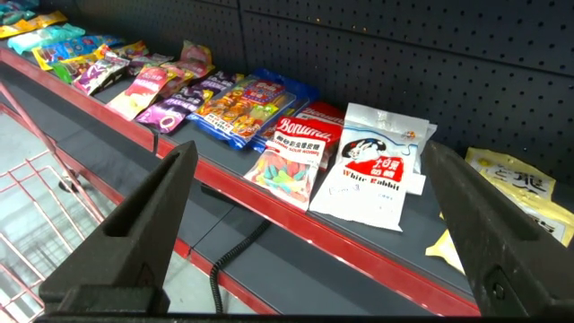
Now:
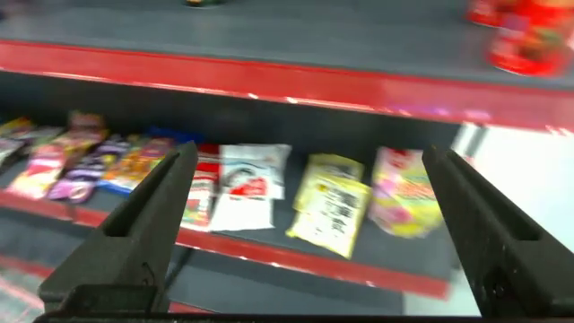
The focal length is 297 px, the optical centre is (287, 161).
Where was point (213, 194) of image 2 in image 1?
[322, 163]
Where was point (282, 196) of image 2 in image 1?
[420, 191]
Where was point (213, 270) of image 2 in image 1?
[285, 258]
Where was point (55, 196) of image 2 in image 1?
[144, 120]
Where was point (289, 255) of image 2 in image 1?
[420, 282]
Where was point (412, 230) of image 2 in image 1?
out of view
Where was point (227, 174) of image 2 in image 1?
[349, 141]
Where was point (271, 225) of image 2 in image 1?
[397, 227]
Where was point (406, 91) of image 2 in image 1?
out of view
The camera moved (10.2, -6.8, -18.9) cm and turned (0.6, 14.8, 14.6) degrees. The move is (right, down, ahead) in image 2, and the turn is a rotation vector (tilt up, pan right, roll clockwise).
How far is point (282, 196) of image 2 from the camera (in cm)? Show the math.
Match in image 1: (420, 191)
Lens distortion: small
Without the rotation = (420, 191) rotated by (-0.6, -14.8, -14.6) degrees = (340, 169)
Parallax in x = 340 - 282 = 58 px
Pixels from centre = 340 - 287 = 53 px
Depth = (focal length * move right - pixels from centre * move ahead) / parallax = (297 * 10.2 - 53 * (-18.9)) / 58 = (3029.4 - (-1001.7)) / 58 = 4031.1 / 58 = 69.5 cm
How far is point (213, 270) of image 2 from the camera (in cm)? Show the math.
Match in image 1: (285, 258)
Lens distortion: small
Without the rotation = (285, 258) rotated by (-0.6, -14.8, -14.6) degrees = (233, 271)
Parallax in x = 233 - 213 = 20 px
Pixels from centre = 233 - 287 = -54 px
Depth = (focal length * move right - pixels from centre * move ahead) / parallax = (297 * 10.2 - (-54) * (-18.9)) / 20 = (3029.4 - 1020.6) / 20 = 2008.8 / 20 = 100.4 cm
